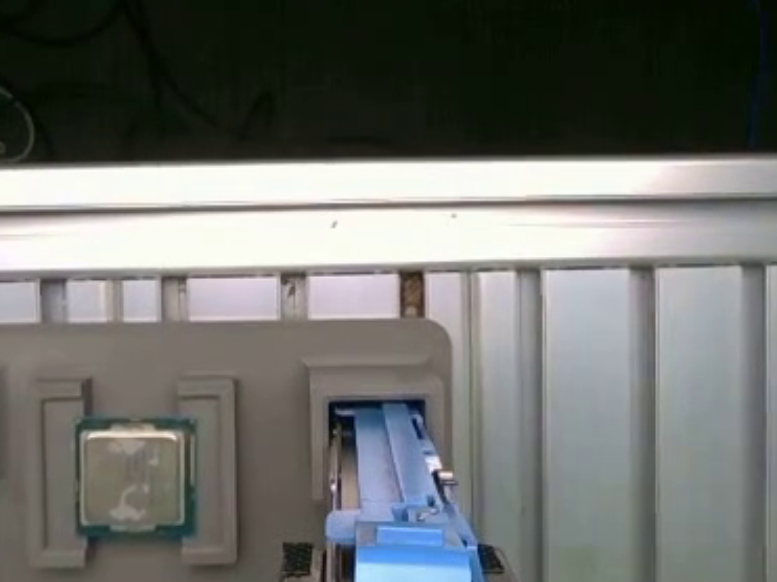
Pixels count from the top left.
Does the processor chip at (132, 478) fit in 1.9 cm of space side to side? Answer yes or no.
no

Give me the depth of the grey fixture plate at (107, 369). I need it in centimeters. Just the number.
26.5

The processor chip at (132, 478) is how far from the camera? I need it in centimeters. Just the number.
25.7

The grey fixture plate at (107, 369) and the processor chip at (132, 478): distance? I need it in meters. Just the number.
0.035

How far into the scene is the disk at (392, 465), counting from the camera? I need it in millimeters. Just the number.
180

